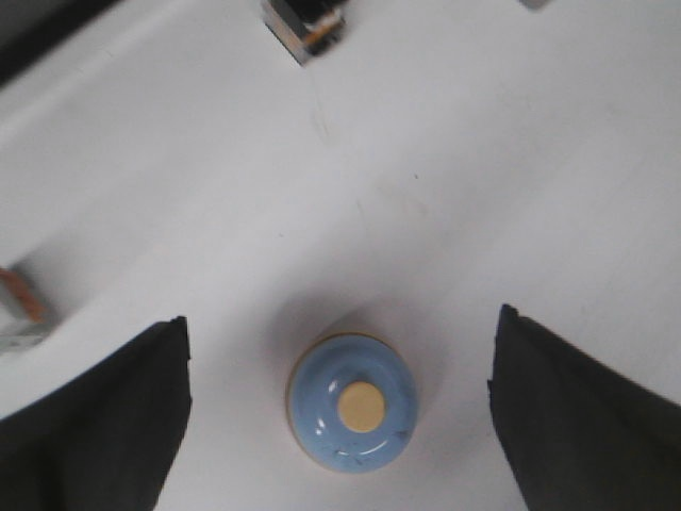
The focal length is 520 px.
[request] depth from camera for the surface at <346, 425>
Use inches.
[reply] 8.4 inches
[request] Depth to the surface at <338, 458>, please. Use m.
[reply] 0.219 metres
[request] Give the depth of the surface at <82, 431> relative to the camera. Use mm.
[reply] 72 millimetres
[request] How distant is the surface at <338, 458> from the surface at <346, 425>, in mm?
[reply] 17 millimetres
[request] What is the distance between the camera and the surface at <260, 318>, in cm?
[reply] 25.8 centimetres
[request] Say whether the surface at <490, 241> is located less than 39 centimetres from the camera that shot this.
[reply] yes
